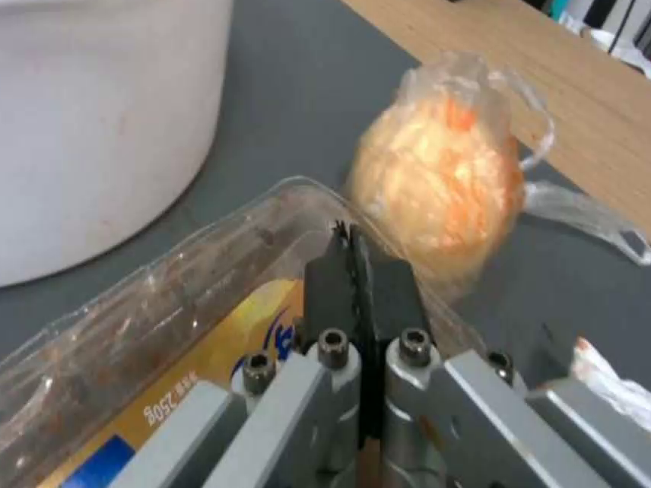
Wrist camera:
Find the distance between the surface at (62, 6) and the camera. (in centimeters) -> 9.4 centimeters.
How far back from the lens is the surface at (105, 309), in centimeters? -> 14.1 centimeters.
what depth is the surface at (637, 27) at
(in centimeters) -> 121.8 centimeters.
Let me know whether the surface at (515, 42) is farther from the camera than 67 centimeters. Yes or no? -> No.
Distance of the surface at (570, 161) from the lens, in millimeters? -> 279 millimeters.
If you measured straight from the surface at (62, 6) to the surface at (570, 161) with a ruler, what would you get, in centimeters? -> 31.3 centimeters.
